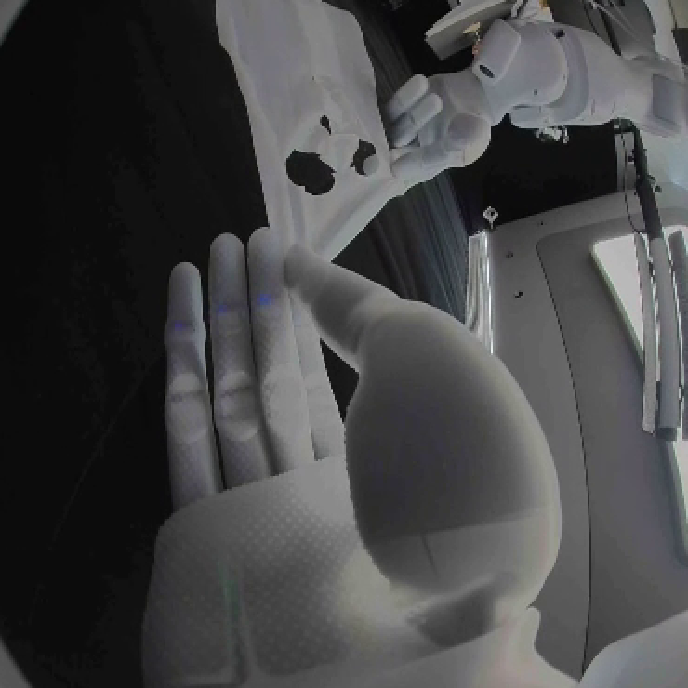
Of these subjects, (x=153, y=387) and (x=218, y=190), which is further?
(x=218, y=190)

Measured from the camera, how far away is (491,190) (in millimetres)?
2177

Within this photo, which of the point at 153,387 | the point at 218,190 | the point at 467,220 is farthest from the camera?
the point at 467,220

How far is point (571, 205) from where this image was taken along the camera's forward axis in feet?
5.77

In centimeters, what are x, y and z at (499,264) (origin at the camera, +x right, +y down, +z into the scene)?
(146.0, -60.1, 204.1)

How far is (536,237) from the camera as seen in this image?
190.4cm

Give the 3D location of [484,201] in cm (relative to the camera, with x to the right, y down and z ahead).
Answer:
(150.6, -124.2, 228.3)

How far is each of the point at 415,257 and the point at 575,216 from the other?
2061mm

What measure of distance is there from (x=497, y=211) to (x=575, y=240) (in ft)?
3.02

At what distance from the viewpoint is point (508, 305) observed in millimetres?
1721

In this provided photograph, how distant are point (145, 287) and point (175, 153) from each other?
0.20m

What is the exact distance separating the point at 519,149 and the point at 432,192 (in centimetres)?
131.6

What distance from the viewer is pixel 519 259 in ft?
6.25

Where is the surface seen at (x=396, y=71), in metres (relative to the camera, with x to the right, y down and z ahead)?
(0.354, -1.574, 1.371)

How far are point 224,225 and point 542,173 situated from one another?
2.86 meters

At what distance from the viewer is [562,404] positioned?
3.511 ft

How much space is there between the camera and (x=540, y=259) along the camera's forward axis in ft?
5.69

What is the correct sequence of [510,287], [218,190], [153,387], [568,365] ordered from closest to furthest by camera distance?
[153,387]
[218,190]
[568,365]
[510,287]

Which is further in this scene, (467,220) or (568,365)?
(467,220)

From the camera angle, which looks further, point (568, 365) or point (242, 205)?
point (568, 365)

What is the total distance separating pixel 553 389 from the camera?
1.16 m

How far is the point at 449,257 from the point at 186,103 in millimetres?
1701

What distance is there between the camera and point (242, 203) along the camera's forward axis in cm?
44.6
